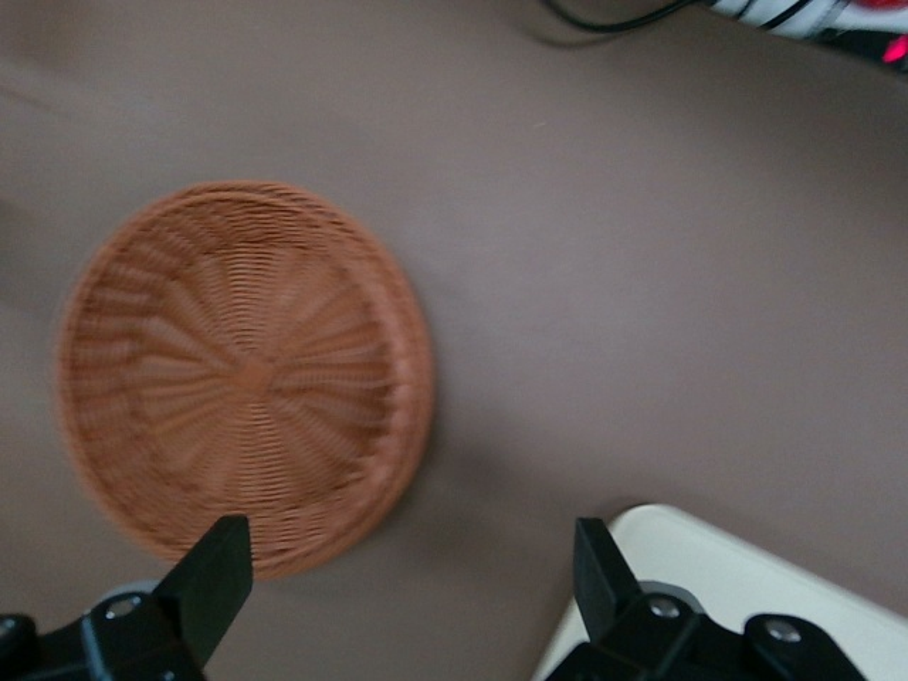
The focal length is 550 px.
How much should the hand move in the plane perpendicular to the gripper's axis to point right at the tray at (710, 561)? Answer: Right by 204 mm / down by 149 mm
Along the approach axis only, how far from the fingertips to the tray at (710, 561)? Answer: ~228 mm
Determine if the woven basket at (243, 375) is positioned left of the end effector. Answer: Yes
Would the hand remain short of the woven basket at (243, 375) following a 200 mm forward move along its axis? Answer: Yes
